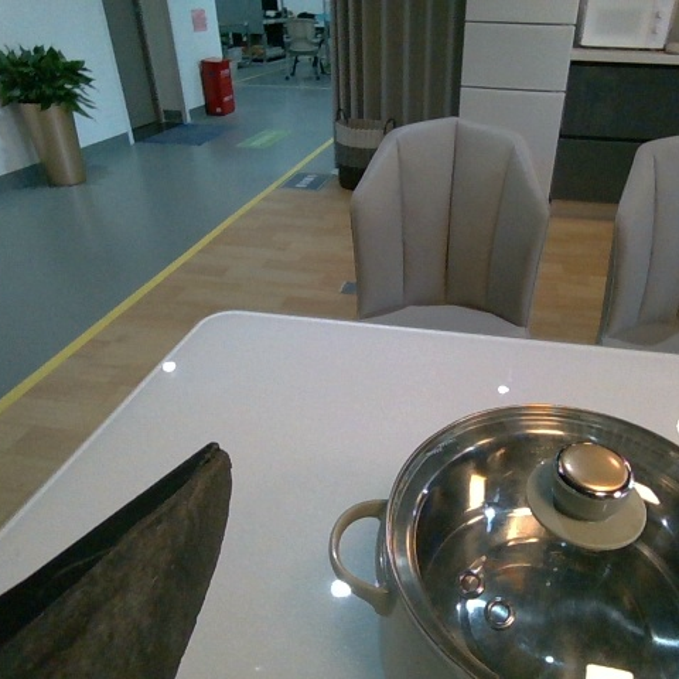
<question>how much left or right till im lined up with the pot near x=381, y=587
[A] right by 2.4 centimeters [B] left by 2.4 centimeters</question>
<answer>B</answer>
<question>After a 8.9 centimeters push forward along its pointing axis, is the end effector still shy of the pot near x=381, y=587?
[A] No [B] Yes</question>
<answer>B</answer>
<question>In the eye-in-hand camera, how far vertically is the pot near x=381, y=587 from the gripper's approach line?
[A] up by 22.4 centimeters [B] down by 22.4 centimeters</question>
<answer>B</answer>
